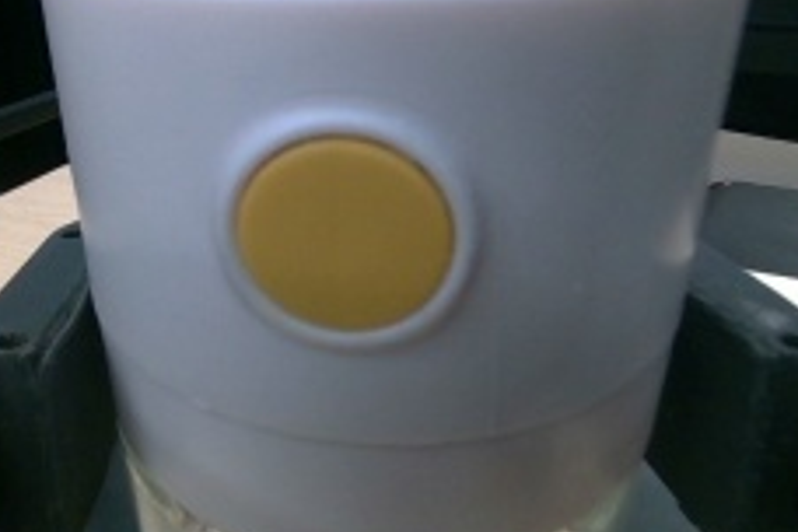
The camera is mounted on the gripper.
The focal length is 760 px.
Any idea how wide the round yellow button is? Tell me briefly. -> I'd say 15 mm.
i need the depth for the jar
Tell me briefly. -> Its depth is about 53 mm.
